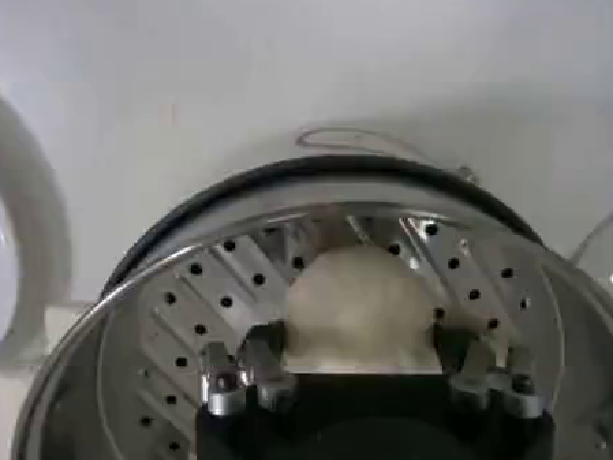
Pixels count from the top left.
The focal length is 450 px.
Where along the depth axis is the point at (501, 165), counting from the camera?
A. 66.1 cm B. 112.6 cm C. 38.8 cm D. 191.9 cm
C.
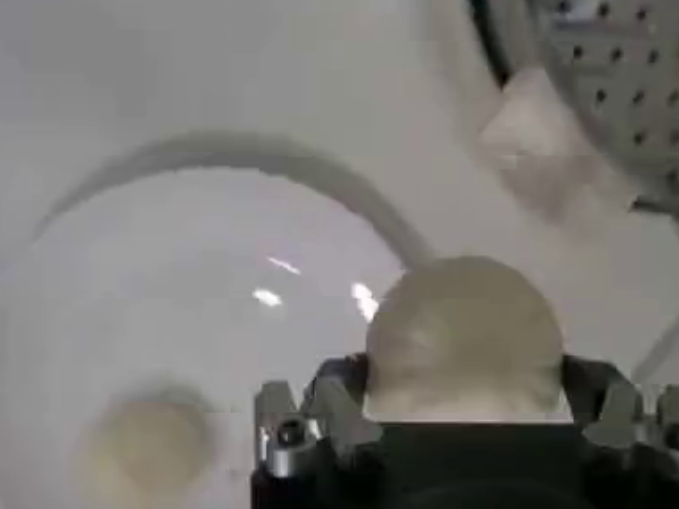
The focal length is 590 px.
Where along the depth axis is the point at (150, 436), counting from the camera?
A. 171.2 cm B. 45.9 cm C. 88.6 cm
B.
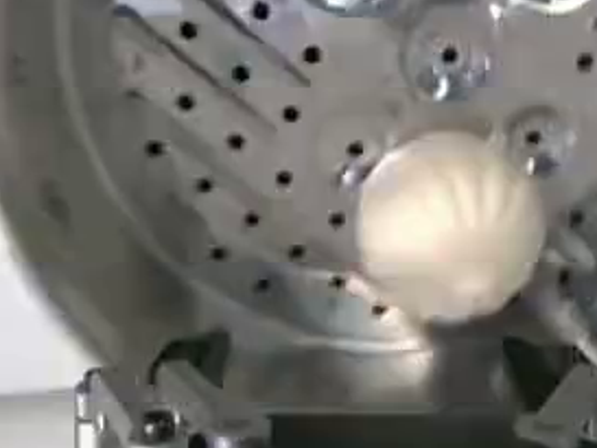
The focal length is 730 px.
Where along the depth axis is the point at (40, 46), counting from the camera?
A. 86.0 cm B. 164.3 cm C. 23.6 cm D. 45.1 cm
C.
